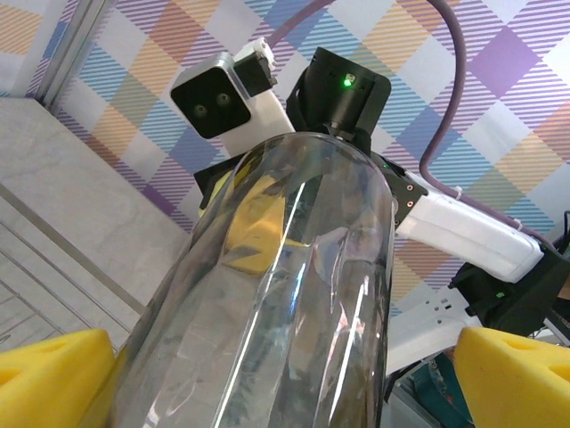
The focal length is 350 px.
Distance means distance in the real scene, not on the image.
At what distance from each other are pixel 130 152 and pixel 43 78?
0.765 ft

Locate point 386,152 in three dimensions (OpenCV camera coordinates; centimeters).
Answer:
(21.6, -12.9, 71.2)

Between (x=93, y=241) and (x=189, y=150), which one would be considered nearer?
(x=93, y=241)

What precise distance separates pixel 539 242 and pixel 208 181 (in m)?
0.39

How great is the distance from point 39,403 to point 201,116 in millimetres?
189

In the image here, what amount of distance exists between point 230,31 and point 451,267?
67.9cm

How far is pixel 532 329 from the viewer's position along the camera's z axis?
1.346 feet

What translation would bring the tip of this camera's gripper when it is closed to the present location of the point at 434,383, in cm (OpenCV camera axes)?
(41.7, 42.1, 84.6)

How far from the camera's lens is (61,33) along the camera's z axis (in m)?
0.72

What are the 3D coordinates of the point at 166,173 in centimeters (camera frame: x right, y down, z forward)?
(-26.4, -9.7, 81.2)

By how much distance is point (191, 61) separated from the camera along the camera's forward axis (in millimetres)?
728

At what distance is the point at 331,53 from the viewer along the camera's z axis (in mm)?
276

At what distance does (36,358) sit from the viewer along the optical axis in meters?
0.07

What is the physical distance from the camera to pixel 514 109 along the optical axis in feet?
2.12

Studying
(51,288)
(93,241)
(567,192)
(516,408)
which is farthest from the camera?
(567,192)

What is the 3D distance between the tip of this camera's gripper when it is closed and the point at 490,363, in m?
0.05

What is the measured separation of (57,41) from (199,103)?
0.71m

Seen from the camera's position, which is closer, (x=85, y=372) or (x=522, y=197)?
(x=85, y=372)

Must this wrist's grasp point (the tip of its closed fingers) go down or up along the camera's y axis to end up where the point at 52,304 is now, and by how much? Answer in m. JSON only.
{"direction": "down", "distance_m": 0.078}

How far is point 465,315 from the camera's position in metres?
0.43

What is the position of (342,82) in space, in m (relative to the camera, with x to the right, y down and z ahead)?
(0.050, -0.106, 0.279)

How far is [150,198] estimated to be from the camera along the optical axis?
0.84 meters

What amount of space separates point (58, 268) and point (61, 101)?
0.51 metres

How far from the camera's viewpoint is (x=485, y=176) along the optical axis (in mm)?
693

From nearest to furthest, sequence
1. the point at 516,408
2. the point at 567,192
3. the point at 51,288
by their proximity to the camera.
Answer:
the point at 516,408 < the point at 51,288 < the point at 567,192

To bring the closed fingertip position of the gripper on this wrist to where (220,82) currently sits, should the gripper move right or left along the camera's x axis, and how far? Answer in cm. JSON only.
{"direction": "left", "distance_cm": 3.7}

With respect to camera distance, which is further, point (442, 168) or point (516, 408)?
point (442, 168)
